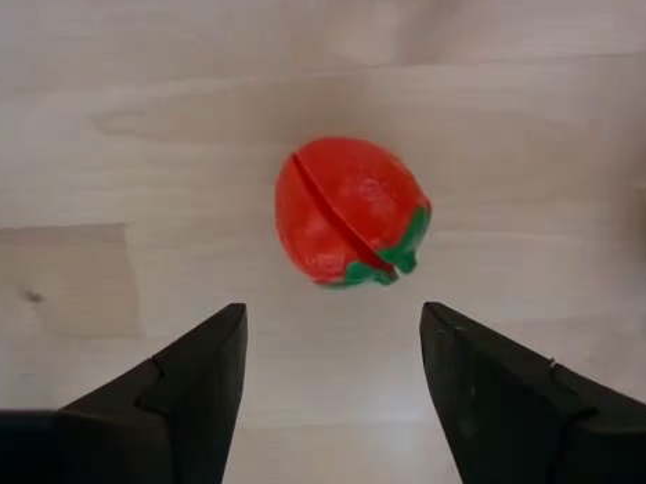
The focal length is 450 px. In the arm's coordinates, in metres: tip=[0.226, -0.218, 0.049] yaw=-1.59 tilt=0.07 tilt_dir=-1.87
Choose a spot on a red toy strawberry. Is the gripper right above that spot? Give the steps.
Red toy strawberry: at (349, 213)
Going straight down, the gripper lands at: (317, 290)
Error right in the picture ≈ 0.008 m
Error up in the picture ≈ 0.022 m
Picture right, in the arm's axes = (cos(yaw), sin(yaw)) = (cos(-1.59), sin(-1.59)) = (-0.019, -1.000)
Picture up, in the arm's axes = (-sin(yaw), cos(yaw)) = (1.000, -0.019)
Move = error right × picture right + error up × picture up = 0.008 × (-0.019, -1.000) + 0.022 × (1.000, -0.019) = (0.022, -0.008) m
Goal = tip + move = (0.226, -0.218) + (0.022, -0.008) = (0.248, -0.226) m
Length of the move = √(0.022² + (-0.008)²) = 0.023 m
Lined up (within 0.02 m)? 0.023 ≥ 0.02, so no
